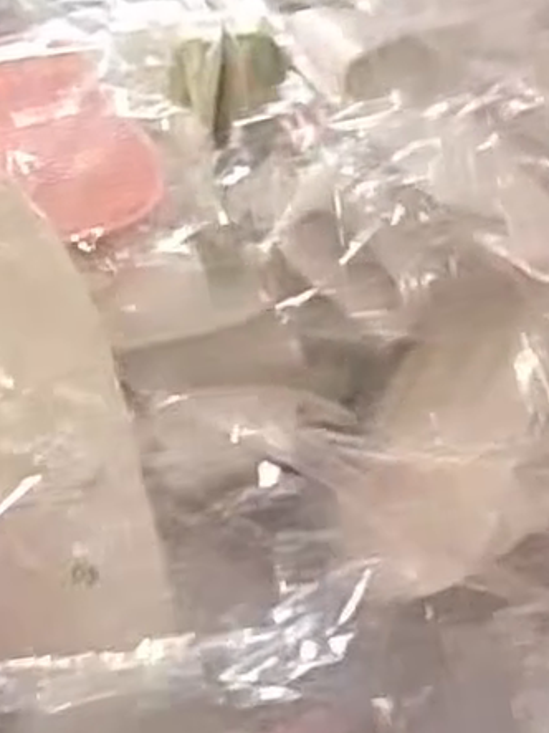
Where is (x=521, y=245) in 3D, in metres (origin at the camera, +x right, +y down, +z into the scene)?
(0.155, -0.077, 0.770)

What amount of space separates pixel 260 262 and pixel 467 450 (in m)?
0.154

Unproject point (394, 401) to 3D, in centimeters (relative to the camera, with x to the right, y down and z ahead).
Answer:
(6.7, 1.9, 68.7)

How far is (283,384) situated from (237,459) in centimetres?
4.9

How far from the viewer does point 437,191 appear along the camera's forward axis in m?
0.668

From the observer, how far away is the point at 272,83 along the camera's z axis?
2.451 ft

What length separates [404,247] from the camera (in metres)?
0.681

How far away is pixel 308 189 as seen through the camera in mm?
680

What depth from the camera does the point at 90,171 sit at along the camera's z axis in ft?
2.142

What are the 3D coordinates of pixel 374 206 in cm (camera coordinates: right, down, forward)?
(5.5, -9.0, 66.7)

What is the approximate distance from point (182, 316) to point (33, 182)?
11.0cm

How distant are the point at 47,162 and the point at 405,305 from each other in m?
0.218

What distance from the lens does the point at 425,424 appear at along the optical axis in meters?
0.686

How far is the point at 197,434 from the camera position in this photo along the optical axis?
646 mm

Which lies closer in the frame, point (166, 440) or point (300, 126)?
point (166, 440)

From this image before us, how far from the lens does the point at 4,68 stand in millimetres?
718

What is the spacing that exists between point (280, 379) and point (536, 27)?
42.2cm

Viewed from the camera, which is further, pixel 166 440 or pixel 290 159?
pixel 290 159

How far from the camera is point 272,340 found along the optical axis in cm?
66.8

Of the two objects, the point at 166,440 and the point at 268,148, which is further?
the point at 268,148
